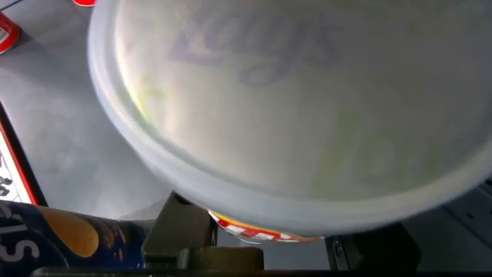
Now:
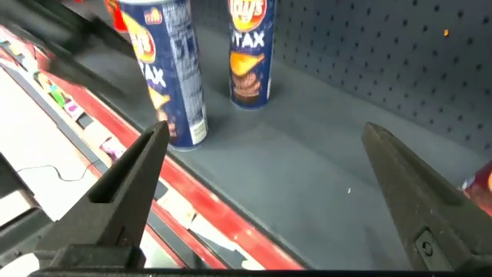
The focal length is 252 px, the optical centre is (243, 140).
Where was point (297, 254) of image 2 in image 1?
out of view
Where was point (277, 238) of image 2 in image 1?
out of view
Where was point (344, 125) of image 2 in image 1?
out of view
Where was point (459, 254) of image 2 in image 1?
on the gripper
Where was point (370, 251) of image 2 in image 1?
out of view
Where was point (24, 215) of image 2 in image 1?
out of view
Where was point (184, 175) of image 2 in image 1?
out of view
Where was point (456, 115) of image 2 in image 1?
out of view
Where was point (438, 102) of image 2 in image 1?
out of view
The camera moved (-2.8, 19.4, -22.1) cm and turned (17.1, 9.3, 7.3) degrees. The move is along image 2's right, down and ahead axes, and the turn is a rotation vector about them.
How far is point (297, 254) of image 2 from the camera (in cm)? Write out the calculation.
In image 1: out of view, so can't triangulate
Estimated depth ≈ 26.7 cm
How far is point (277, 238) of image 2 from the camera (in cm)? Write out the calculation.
In image 1: out of view, so can't triangulate
Estimated depth ≈ 27.7 cm
